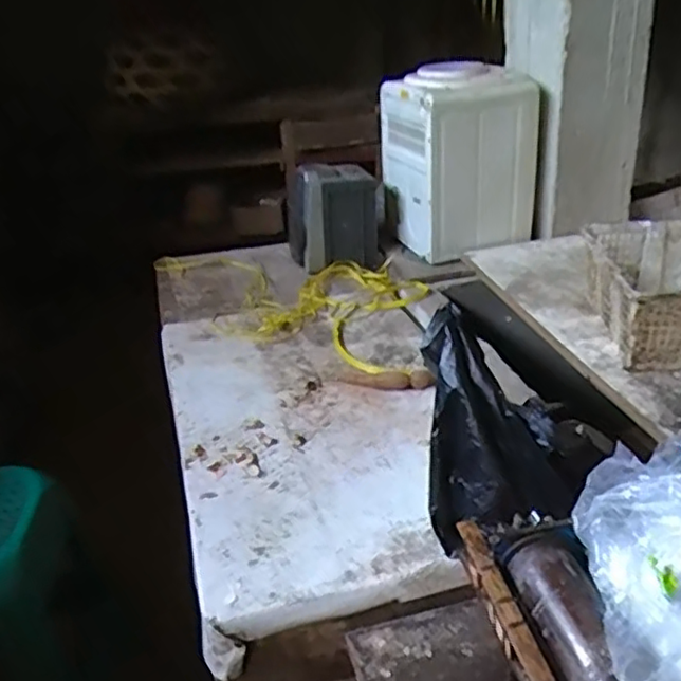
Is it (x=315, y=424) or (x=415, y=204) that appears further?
(x=415, y=204)

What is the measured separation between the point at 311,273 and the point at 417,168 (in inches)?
14.91

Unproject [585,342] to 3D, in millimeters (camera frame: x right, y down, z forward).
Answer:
(472, 3, 1320)

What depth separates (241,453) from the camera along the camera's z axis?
1131 millimetres

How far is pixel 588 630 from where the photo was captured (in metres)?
0.499

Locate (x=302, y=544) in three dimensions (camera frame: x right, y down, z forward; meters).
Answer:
(-0.052, 0.282, 0.949)

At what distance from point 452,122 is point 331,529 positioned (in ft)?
3.382

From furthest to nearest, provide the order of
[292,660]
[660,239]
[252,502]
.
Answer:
[660,239] > [252,502] > [292,660]

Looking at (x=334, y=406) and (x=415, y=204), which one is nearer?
(x=334, y=406)

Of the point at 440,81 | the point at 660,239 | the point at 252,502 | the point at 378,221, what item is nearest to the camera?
the point at 252,502

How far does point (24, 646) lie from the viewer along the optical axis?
127.0cm

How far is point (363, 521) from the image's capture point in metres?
0.979

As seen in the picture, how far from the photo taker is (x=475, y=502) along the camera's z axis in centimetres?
87.5

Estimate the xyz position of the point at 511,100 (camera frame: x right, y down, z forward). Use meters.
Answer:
(0.400, -0.561, 1.604)

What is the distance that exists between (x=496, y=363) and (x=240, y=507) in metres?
0.603

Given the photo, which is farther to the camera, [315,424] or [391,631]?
[315,424]

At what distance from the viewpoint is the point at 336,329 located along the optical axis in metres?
1.531

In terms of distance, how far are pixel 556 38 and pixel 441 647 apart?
1.389m

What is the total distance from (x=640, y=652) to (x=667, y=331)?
84.2cm

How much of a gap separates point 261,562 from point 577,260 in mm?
1136

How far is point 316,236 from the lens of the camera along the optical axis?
177.6 centimetres

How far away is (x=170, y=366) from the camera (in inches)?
55.97

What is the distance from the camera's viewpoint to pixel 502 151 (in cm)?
165.0
